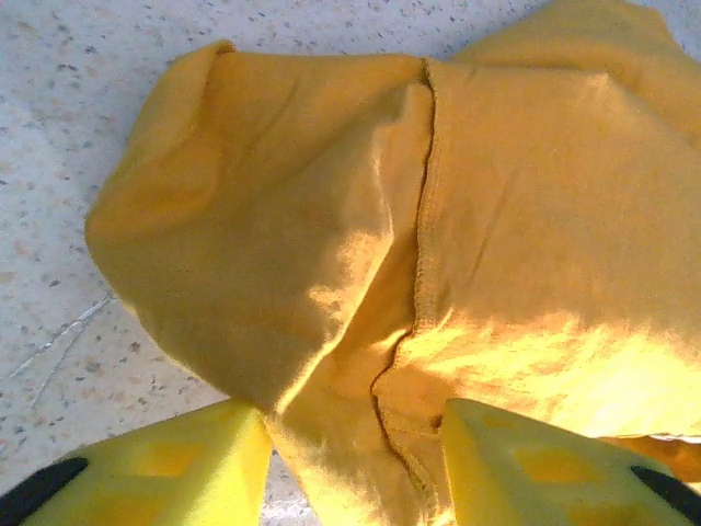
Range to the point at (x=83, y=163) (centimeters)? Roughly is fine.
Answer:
15 centimeters.
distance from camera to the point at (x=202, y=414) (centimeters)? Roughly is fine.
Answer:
8 centimeters.
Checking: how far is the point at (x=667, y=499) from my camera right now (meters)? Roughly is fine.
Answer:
0.05 meters.
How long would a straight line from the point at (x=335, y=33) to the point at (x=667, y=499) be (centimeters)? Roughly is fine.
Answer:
20 centimeters.
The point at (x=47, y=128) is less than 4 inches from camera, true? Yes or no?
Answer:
No.
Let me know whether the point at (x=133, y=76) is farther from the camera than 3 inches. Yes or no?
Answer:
Yes.
